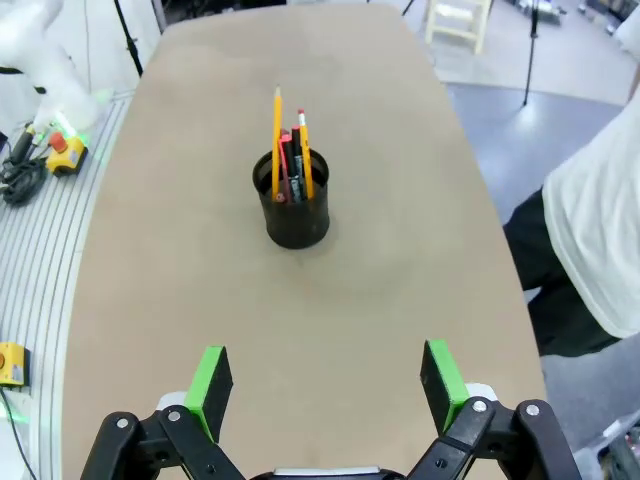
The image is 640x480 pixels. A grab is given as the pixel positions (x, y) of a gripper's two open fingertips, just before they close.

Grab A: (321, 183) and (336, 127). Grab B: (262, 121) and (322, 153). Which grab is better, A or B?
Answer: B

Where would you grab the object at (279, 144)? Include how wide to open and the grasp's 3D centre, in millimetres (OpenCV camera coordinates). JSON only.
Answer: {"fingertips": [[253, 194], [330, 166]], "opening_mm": 90, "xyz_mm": [-29, -75, 387]}

